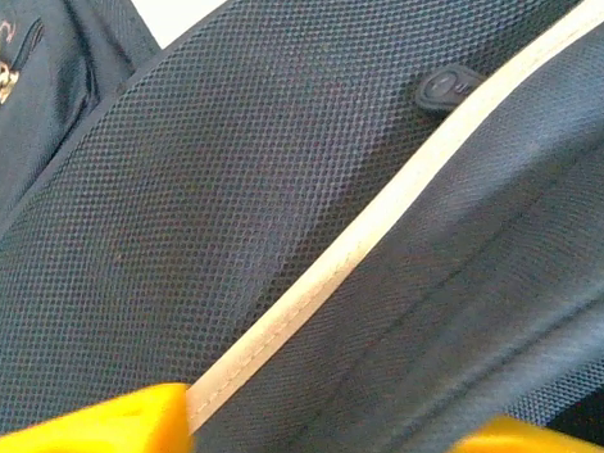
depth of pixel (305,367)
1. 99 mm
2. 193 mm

1

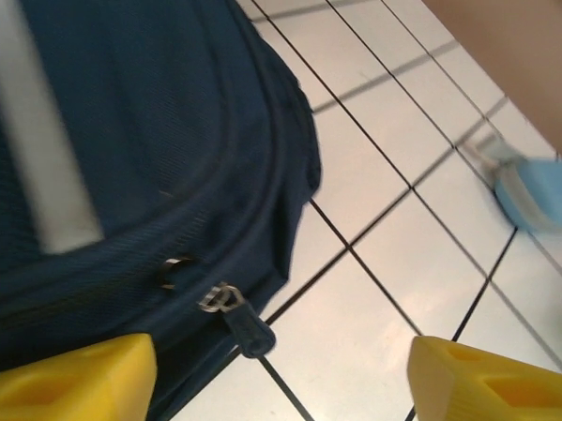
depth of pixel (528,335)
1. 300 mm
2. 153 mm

1

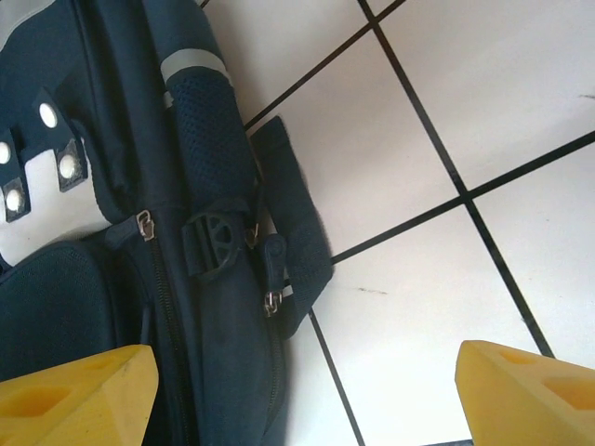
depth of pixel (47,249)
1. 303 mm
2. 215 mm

2

